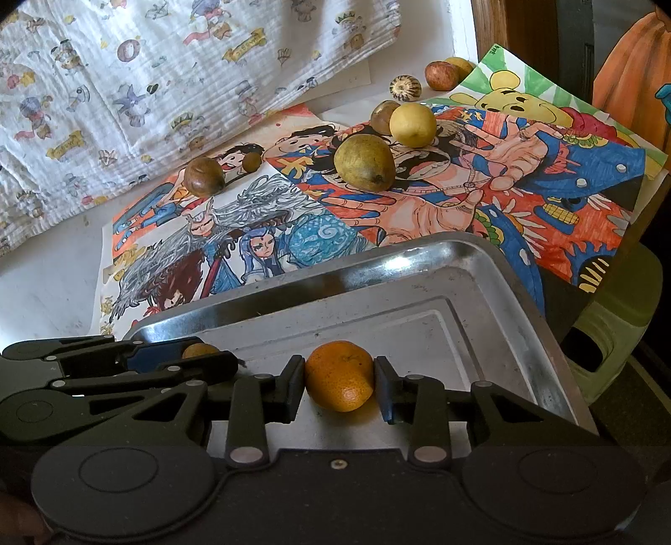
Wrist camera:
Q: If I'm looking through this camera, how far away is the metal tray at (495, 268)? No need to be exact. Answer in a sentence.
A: Measured from the camera, the metal tray at (495, 268) is 177 millimeters away.
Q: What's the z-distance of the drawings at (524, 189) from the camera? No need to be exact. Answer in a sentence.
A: Judging by eye, the drawings at (524, 189) are 245 millimeters from the camera.
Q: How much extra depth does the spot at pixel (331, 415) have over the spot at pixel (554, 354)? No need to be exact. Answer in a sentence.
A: The depth gap between the spot at pixel (554, 354) and the farther spot at pixel (331, 415) is 30 millimeters.
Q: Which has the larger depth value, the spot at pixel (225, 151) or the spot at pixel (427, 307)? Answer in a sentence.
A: Comparing the spot at pixel (427, 307) and the spot at pixel (225, 151), the more distant object is the spot at pixel (225, 151).
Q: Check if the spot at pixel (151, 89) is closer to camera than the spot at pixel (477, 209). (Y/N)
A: N
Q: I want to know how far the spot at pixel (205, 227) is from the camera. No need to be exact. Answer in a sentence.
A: The range from the camera to the spot at pixel (205, 227) is 317 millimeters.
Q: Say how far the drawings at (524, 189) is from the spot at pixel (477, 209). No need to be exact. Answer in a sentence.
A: A string stretched from the drawings at (524, 189) to the spot at pixel (477, 209) would measure 63 millimeters.
